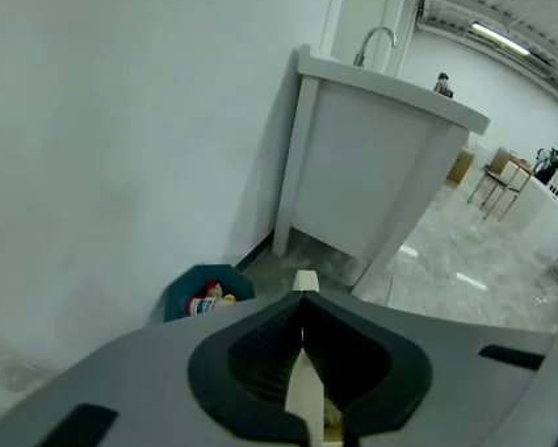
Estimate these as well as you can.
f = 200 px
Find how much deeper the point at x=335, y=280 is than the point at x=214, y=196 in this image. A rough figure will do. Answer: 412 millimeters
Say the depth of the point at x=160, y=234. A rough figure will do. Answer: 379 millimeters
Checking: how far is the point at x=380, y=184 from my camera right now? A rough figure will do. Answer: 538 millimeters
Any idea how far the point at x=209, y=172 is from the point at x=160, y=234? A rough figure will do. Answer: 163 millimeters
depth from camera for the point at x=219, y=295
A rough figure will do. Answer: 536 millimeters
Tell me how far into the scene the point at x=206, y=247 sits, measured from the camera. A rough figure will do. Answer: 538 millimeters
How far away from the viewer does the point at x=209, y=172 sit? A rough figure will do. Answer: 412 millimeters
